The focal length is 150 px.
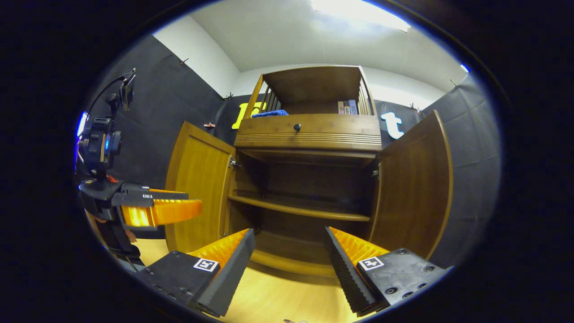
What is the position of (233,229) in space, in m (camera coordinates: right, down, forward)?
(-0.231, 0.315, 0.528)

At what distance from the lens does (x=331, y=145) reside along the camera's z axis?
45.0 centimetres

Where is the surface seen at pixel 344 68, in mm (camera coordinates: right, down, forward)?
(309, -599, 578)

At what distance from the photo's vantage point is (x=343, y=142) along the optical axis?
0.439 meters

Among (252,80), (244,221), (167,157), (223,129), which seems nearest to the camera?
(244,221)

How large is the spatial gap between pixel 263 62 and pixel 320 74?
184.7cm

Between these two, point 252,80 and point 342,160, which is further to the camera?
point 252,80

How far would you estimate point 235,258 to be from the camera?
0.083m

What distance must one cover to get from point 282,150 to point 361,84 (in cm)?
59.4

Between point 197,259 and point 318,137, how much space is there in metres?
0.475

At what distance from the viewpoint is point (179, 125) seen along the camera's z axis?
33.55 inches

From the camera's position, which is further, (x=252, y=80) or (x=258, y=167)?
(x=252, y=80)

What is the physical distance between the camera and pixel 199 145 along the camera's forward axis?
41.3 cm

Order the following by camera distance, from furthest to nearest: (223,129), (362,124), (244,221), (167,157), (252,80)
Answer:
1. (252,80)
2. (223,129)
3. (167,157)
4. (244,221)
5. (362,124)

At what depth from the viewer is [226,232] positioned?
0.486 metres

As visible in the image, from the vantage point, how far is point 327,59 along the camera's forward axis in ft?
5.105

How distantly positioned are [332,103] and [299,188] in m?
0.655

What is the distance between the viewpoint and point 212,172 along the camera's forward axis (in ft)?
1.536

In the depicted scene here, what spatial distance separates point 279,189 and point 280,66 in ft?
7.240

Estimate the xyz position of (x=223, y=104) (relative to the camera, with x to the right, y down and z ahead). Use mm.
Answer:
(-653, -694, 1241)

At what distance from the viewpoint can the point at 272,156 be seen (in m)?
0.619

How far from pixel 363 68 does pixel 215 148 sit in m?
2.160
